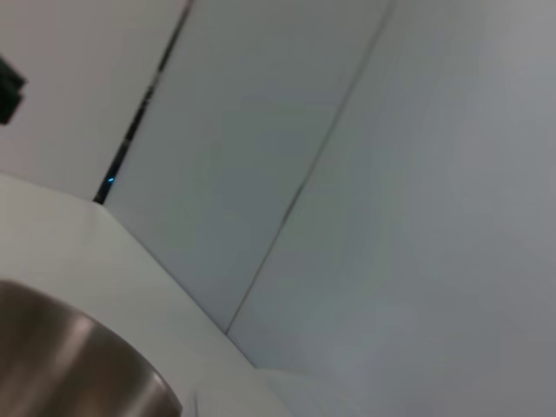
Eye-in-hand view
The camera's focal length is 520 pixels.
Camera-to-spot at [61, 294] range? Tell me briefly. It's roughly 52.7 cm from the lens.
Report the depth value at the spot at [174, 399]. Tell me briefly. I'd estimate 27.4 cm.
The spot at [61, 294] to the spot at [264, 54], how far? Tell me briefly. It's about 39.9 cm.
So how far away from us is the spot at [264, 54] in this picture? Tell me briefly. 71.3 cm from the camera.
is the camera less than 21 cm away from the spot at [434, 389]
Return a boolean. false
